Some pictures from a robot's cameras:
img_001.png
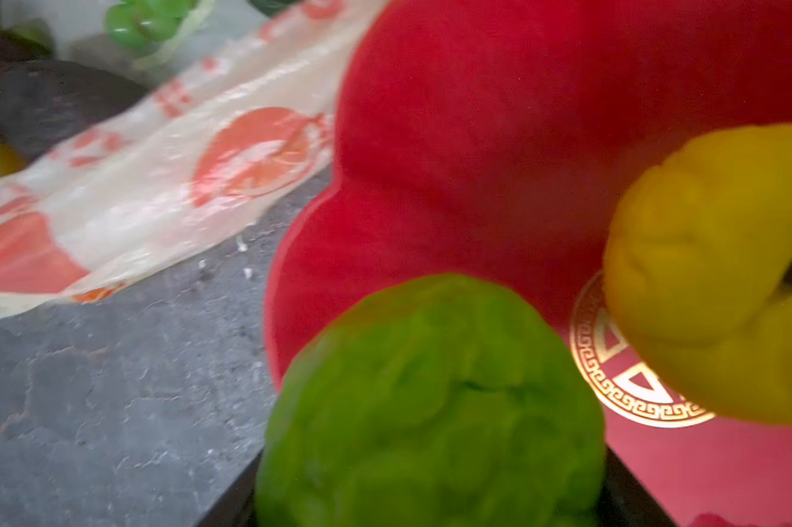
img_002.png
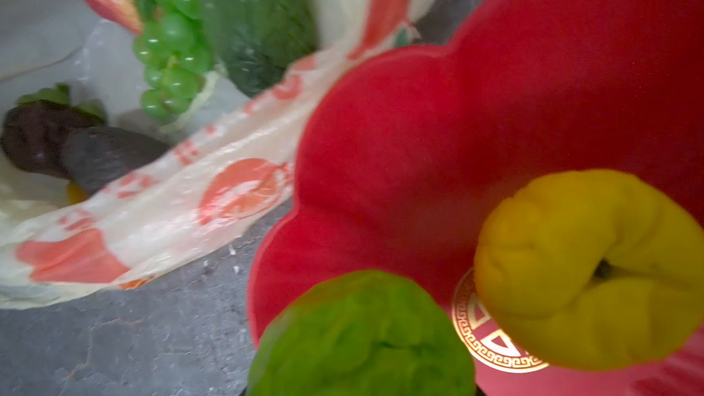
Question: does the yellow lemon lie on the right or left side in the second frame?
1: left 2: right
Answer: 2

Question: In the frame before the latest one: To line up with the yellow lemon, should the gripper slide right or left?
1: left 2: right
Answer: 2

